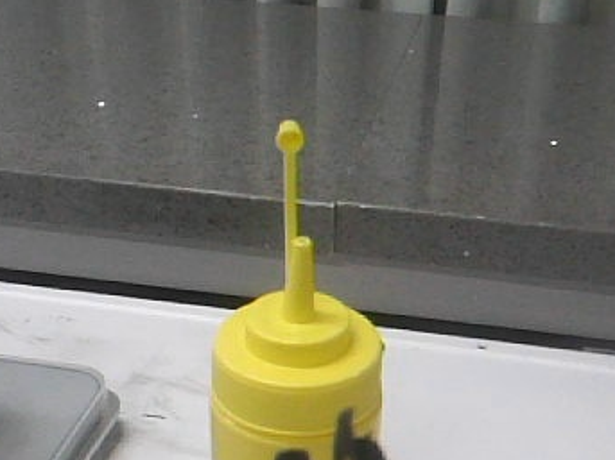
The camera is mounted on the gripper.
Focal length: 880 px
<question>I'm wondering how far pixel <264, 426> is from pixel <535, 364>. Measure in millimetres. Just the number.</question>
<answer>341</answer>
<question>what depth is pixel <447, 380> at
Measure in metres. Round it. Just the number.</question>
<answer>0.57</answer>
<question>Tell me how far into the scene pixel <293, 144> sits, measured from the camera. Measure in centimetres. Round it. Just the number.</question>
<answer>34</answer>
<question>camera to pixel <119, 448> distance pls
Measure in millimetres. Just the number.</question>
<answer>501</answer>
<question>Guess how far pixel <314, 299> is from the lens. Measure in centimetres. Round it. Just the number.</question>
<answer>31</answer>
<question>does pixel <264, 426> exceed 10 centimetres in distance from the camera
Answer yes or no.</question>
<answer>Yes.</answer>
